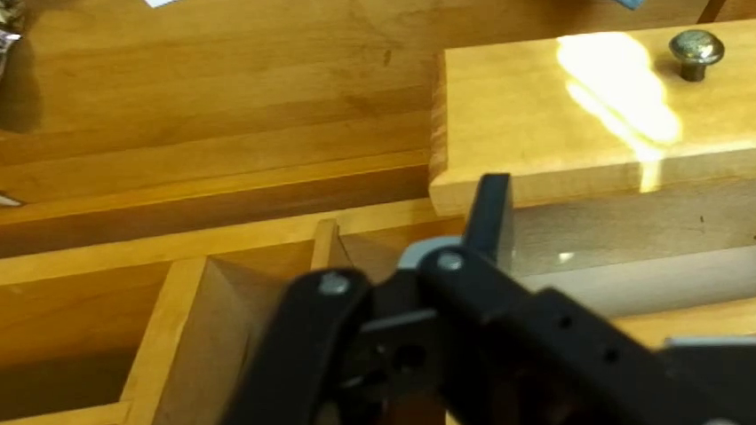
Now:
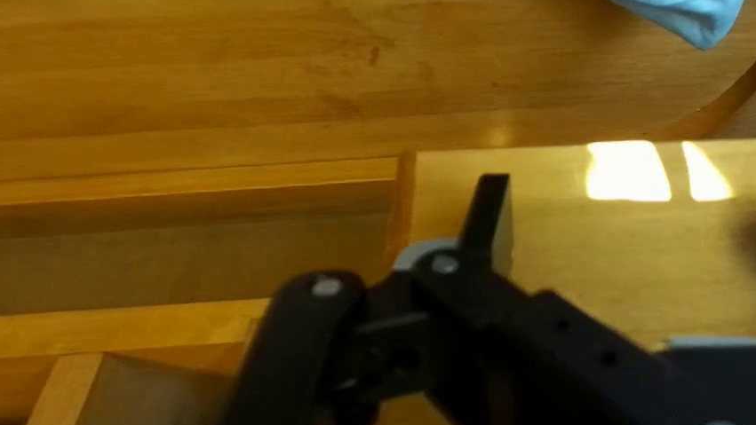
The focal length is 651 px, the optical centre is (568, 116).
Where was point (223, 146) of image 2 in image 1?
[261, 150]
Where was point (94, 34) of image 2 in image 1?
[169, 51]
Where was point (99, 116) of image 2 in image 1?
[161, 127]
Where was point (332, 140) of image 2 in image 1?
[351, 138]
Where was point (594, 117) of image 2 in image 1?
hidden
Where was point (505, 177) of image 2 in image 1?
on the gripper
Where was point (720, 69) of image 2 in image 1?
hidden
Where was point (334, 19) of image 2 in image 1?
[357, 28]
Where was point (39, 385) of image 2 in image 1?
[148, 299]
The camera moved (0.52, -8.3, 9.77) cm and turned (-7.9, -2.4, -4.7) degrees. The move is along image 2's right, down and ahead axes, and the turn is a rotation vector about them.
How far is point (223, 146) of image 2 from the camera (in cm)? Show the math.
Match in image 1: (261, 150)
Lens distortion: small
Corrected for the turn = (261, 150) rotated by (7.9, 2.4, 4.7) degrees = (294, 36)
Parallax in y = 36 − 146 = -110 px
Pixels from centre = 36 − 116 = -80 px
Depth = (focal length × move down − pixels from centre × move ahead) / parallax = (651 × (-8.3) − (-80) × 9.77) / (-110) = (-5403.3 − (-781.6)) / (-110) = -4621.7 / (-110) = 42.0 cm
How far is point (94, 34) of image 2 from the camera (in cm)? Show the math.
Match in image 1: (169, 51)
Lens distortion: small
Corrected for the turn = (169, 51) rotated by (7.9, 2.4, 4.7) degrees = (206, -71)
Parallax in x = 206 − 94 = 112 px
Pixels from centre = 206 − 568 = -362 px
Depth = (focal length × move right − pixels from centre × move ahead) / parallax = (651 × 0.52 − (-362) × 9.77) / 112 = (338.52 − (-3536.74)) / 112 = 3875.26 / 112 = 34.6 cm
